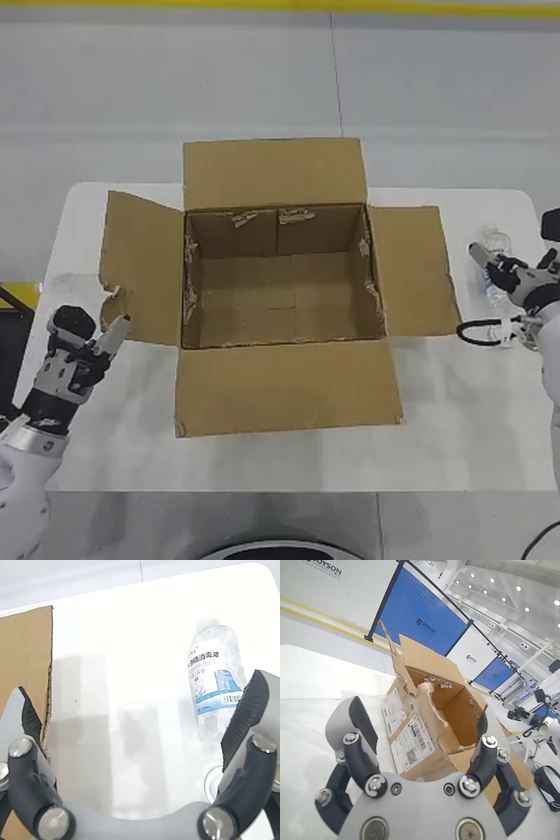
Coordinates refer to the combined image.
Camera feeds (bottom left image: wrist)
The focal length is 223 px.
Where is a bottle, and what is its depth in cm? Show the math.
Pixel: (213, 676)
Opposite edges: (189, 684), (244, 674)
Size in pixels = √((244 - 189)² + (684 - 674)²) = 56 px
True size ≈ 6.8 cm
Depth = focal length · true size / size in pixels = 223 · 6.8 / 56 = 27.1 cm
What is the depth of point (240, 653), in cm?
32.2
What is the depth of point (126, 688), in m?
0.336
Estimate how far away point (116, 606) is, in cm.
38.6
